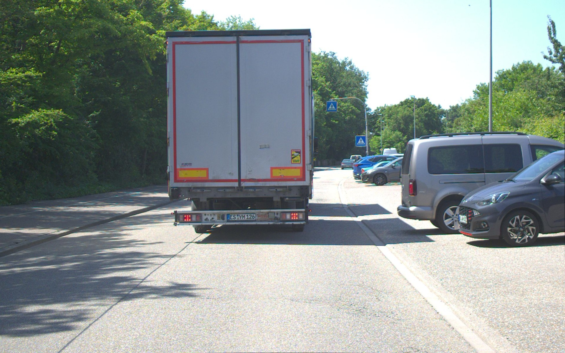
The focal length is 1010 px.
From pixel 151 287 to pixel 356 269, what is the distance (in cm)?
312

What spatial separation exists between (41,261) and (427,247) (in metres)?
6.18

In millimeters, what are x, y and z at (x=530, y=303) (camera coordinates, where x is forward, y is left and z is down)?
(10176, -2517, 1309)

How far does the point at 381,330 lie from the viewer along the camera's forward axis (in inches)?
352

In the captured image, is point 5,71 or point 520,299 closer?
point 520,299

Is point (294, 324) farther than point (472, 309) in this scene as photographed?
No

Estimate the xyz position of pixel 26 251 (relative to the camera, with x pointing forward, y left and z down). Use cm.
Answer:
(1774, 446, 138)

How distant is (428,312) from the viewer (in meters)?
10.1

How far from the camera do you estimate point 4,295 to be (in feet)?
37.9

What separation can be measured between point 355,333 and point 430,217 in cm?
1033

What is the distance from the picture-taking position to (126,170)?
50759 millimetres

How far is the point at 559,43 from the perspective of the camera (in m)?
41.5

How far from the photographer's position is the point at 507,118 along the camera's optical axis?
5189 centimetres

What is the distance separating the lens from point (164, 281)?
40.1 feet

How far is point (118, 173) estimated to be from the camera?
51028 mm

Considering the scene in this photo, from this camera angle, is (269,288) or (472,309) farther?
(269,288)

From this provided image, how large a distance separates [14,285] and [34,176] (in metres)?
27.7

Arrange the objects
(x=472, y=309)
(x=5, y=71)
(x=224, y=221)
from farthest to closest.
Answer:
(x=5, y=71) > (x=224, y=221) > (x=472, y=309)

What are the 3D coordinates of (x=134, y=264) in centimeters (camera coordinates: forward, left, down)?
(1437, 208, 130)

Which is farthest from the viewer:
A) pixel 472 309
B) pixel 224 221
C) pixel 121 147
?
pixel 121 147

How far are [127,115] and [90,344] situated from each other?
41.9m

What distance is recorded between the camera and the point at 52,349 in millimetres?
7969

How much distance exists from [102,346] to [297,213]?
980 cm
